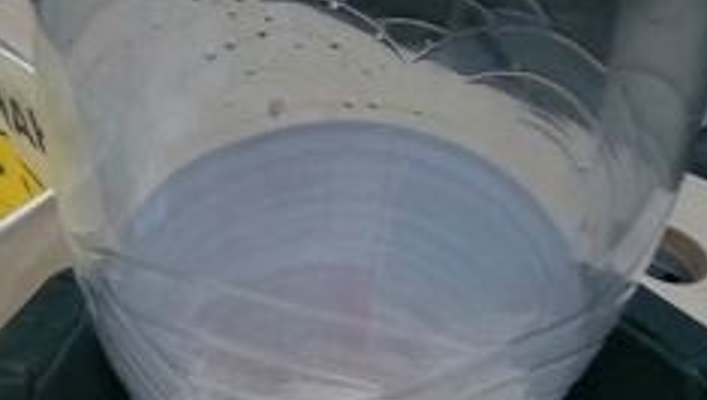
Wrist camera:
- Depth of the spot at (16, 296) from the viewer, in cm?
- About 17.5 centimetres.
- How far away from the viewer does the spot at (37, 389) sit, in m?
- About 0.062 metres.
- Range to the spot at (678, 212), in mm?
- About 426 millimetres.
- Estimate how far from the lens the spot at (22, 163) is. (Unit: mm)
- About 258 millimetres.
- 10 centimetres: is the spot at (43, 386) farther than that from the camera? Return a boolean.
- False
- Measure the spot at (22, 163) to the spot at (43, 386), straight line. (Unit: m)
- About 0.224 metres.
